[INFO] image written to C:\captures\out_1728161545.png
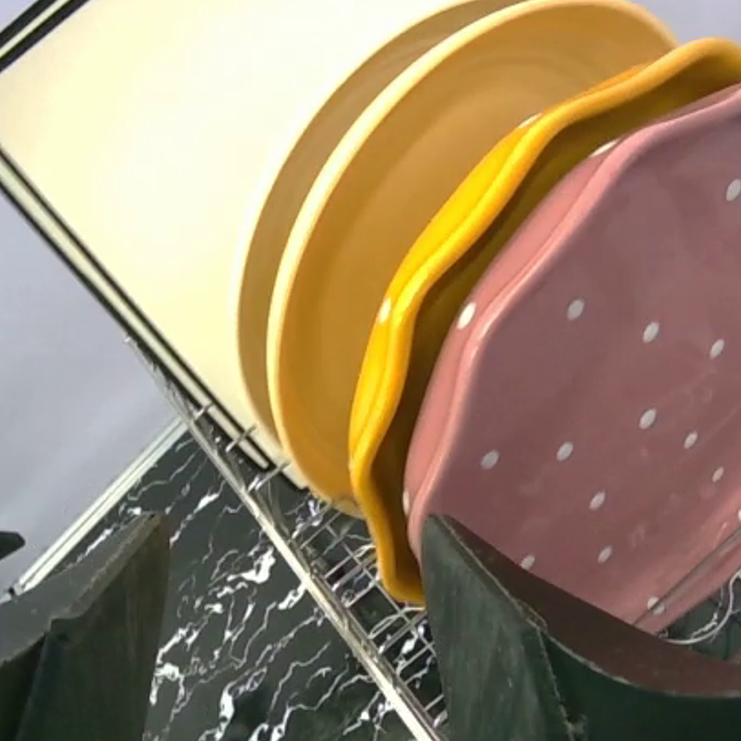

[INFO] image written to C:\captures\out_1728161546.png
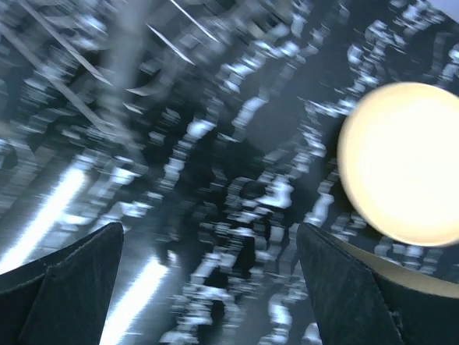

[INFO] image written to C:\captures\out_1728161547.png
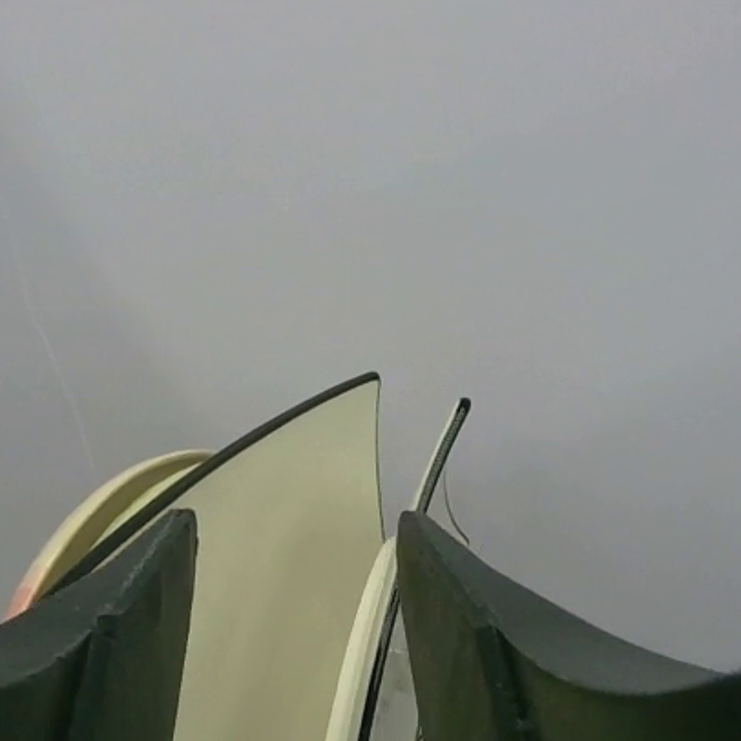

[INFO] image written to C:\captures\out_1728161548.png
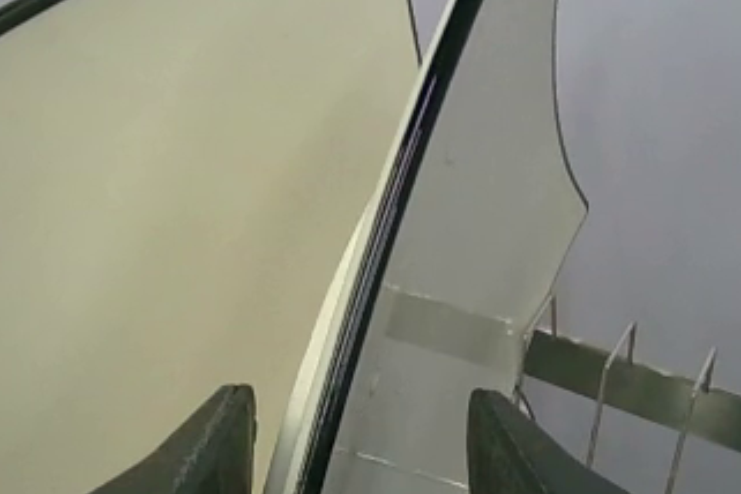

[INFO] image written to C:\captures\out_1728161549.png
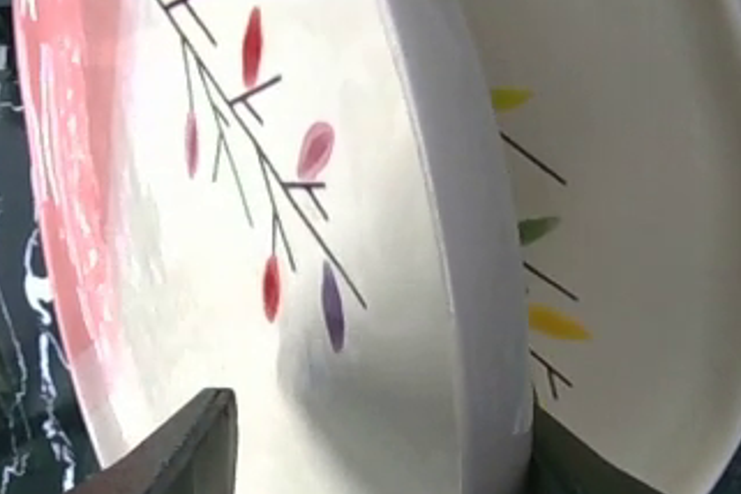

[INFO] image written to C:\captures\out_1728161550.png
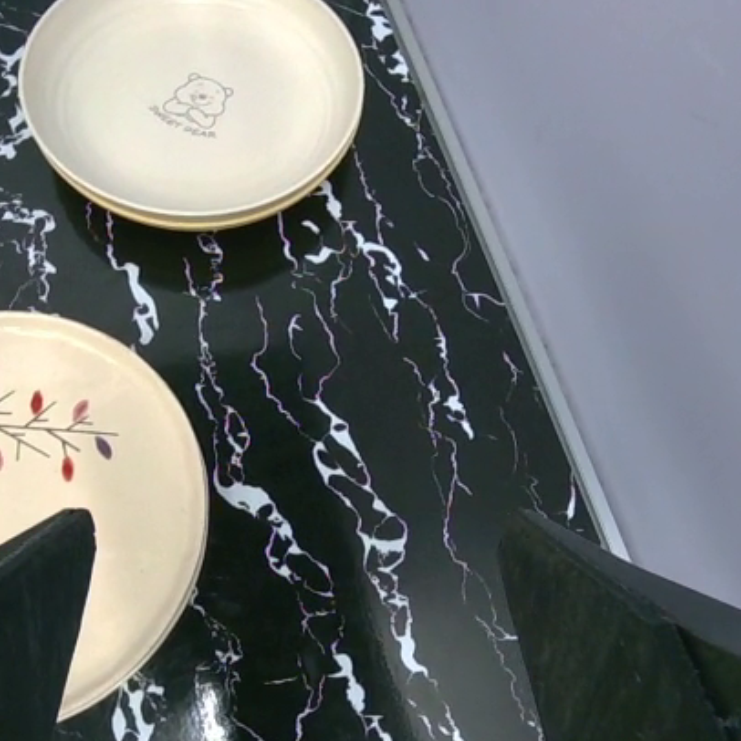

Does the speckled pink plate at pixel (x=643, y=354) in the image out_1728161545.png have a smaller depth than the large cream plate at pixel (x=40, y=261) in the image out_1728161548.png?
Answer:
no
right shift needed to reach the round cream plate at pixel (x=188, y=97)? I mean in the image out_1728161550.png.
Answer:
no
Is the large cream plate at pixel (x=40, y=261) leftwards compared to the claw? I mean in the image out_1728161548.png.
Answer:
yes
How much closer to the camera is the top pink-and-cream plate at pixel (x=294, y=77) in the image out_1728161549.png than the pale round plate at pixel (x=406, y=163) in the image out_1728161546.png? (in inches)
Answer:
9.2 inches
